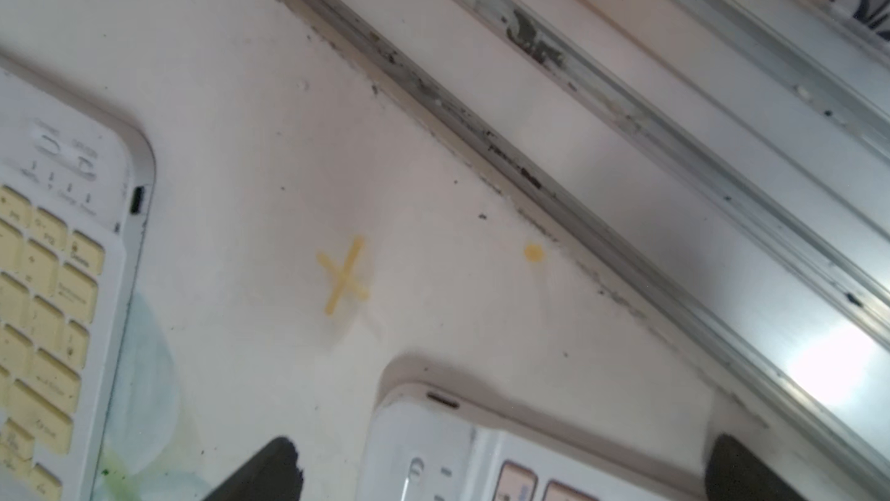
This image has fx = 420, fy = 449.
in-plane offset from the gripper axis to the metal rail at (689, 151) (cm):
right: 5; up: 5
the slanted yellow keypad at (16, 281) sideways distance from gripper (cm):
left: 18
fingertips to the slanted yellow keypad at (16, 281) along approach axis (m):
0.06
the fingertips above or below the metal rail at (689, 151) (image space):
below
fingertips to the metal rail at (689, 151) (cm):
8
